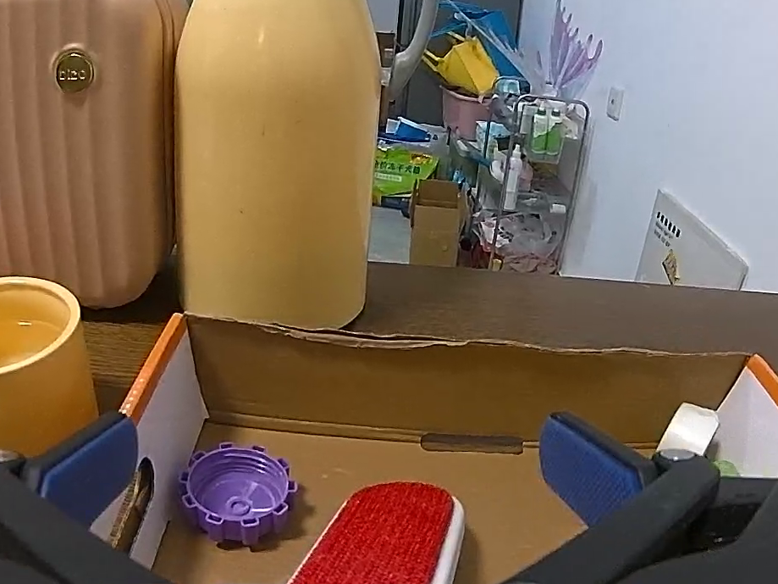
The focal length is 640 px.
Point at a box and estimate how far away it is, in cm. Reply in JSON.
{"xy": [438, 203], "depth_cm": 213.0}
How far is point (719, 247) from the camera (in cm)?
112.2
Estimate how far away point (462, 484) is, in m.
0.31
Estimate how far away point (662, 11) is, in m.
1.38
